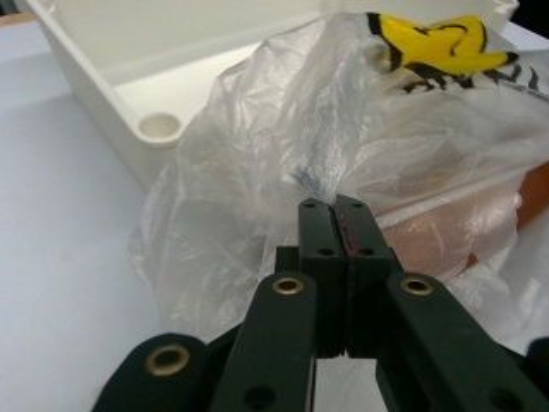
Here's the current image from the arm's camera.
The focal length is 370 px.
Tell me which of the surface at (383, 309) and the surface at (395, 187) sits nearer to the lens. surface at (383, 309)
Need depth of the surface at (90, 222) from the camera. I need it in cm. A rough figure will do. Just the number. 21
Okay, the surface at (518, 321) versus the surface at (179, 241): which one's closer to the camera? surface at (179, 241)
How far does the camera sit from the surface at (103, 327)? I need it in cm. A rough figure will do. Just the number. 18
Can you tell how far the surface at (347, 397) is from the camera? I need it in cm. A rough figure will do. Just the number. 16
